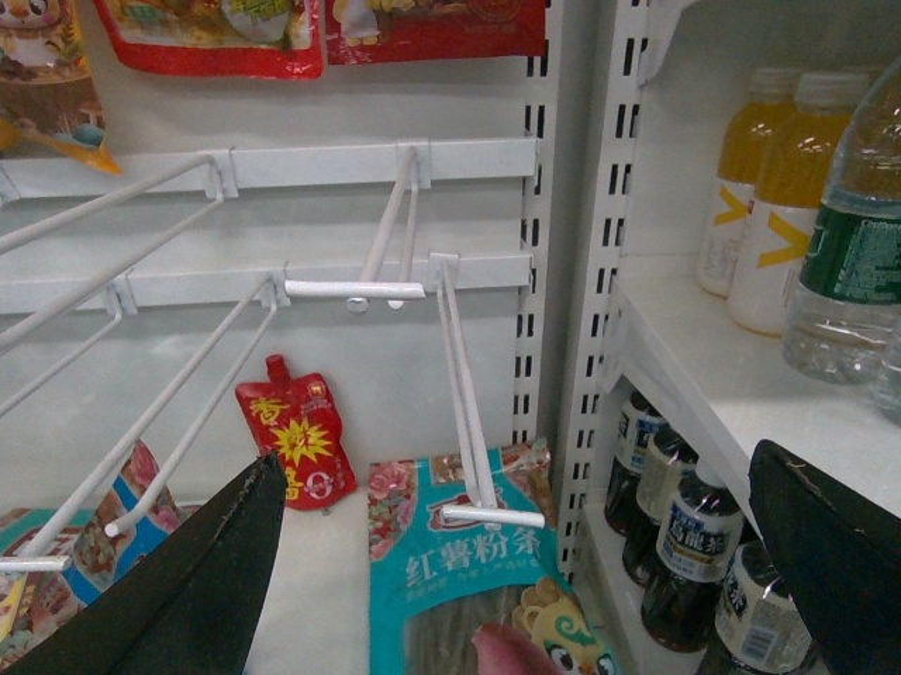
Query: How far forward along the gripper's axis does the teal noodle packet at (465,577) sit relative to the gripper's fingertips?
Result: 247 millimeters from the fingertips.
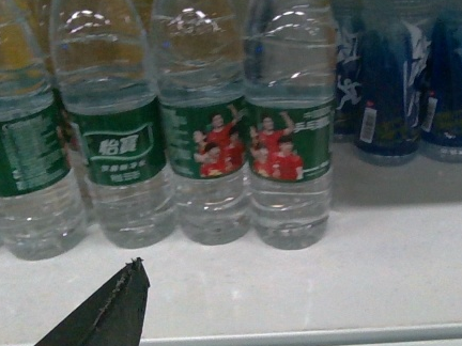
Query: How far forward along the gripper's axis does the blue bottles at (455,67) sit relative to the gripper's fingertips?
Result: 337 millimeters from the fingertips.
